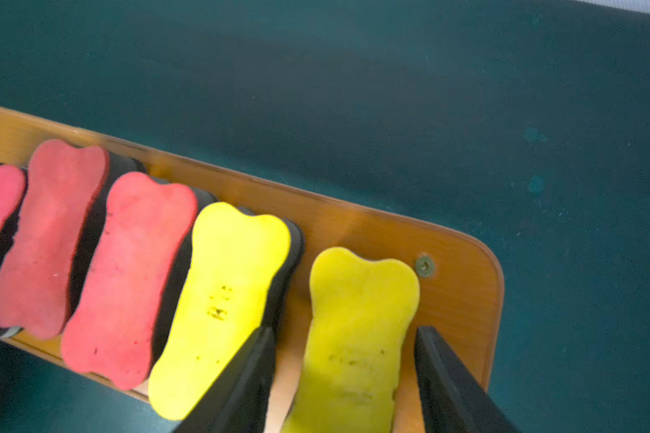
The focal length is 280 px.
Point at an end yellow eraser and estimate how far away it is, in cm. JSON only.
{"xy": [361, 324], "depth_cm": 9.2}
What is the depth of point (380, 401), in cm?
8.7
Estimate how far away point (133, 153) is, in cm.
13.8
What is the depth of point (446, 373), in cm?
7.2
